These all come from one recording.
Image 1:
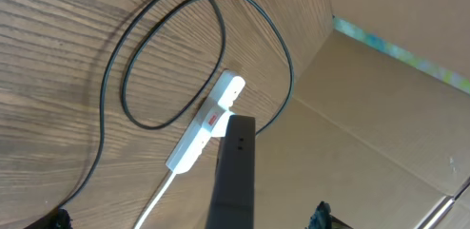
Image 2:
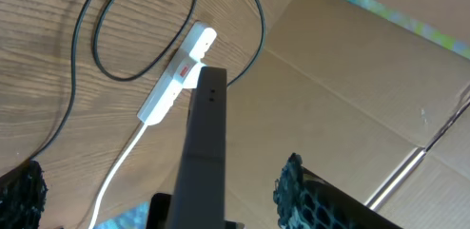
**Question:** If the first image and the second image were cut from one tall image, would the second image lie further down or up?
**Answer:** down

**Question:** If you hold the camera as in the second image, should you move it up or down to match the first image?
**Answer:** up

